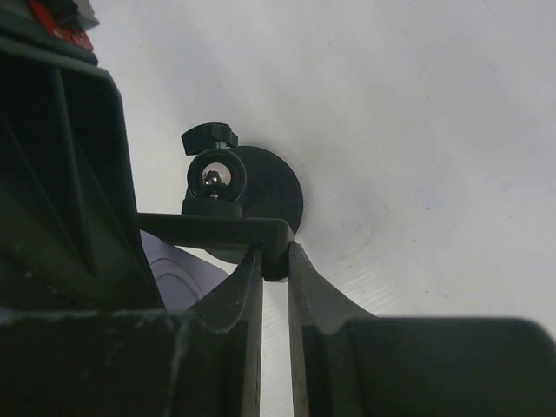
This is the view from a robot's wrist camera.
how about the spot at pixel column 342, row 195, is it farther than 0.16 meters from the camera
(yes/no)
Yes

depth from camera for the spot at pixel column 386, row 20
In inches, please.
Looks like 12.8 inches.

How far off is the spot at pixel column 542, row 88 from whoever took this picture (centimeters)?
That's 30.5 centimeters.

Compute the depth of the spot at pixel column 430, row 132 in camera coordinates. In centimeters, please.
Depth: 31.6 centimeters.

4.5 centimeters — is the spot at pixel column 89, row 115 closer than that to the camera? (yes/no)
No

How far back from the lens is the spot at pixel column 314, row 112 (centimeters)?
It's about 33.1 centimeters away.

